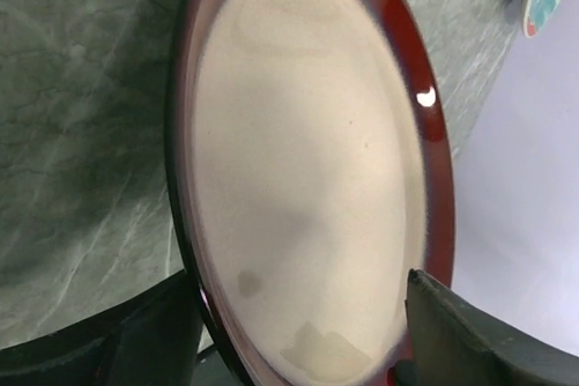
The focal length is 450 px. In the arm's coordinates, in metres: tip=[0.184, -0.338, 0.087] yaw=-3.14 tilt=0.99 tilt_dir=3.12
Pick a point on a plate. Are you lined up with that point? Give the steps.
Plate: pixel (303, 161)
Where the gripper would land if lowered straight down: (240, 237)
Offset right in the picture: about 0.047 m
Offset up in the picture: about -0.004 m
Picture right, in the arm's axes = (cos(yaw), sin(yaw)) = (cos(-3.14), sin(-3.14)) = (-1.000, -0.002)
Picture up, in the arm's axes = (-sin(yaw), cos(yaw)) = (0.002, -1.000)
Move = offset right * picture right + offset up * picture up = 0.047 * (-1.000, -0.002) + (-0.004) * (0.002, -1.000) = (-0.047, 0.004) m
Target = tip + move = (0.184, -0.338) + (-0.047, 0.004) = (0.137, -0.334) m
Distance to move = sqrt((-0.047)^2 + 0.004^2) = 0.047 m
Lined up (within 0.02 m)? 0.047 >= 0.02, so no
